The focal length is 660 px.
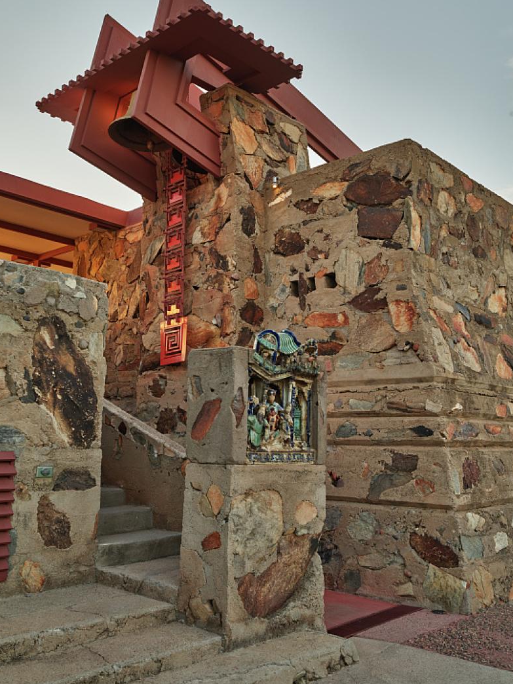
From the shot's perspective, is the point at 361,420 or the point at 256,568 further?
the point at 361,420

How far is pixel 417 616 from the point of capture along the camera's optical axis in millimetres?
4596

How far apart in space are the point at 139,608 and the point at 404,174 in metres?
4.04

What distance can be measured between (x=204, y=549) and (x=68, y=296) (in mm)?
1832

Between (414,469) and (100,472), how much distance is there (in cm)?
235

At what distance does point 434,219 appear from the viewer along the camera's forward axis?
591 centimetres

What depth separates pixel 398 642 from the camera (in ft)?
13.1

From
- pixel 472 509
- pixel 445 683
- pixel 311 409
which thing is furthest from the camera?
pixel 472 509

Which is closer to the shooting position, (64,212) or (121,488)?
(121,488)

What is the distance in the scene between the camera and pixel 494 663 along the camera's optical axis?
12.0ft

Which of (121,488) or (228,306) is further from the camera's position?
(228,306)

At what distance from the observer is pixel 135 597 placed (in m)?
3.78

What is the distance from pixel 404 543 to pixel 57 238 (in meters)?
7.08

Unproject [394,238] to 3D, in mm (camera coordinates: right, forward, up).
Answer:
(1181, 5642, 892)

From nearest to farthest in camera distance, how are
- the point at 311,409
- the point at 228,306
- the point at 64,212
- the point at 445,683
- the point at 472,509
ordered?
the point at 445,683 < the point at 311,409 < the point at 472,509 < the point at 228,306 < the point at 64,212

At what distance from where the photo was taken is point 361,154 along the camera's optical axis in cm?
603

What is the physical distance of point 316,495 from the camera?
157 inches

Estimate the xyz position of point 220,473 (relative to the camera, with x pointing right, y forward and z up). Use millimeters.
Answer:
(-190, 3526, -691)

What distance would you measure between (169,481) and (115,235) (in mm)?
5126

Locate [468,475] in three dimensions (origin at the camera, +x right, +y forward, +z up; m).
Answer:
(1.64, 5.17, -1.03)

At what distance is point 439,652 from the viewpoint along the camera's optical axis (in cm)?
382

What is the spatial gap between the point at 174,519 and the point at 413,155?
3.61 m

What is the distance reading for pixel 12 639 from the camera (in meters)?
2.96
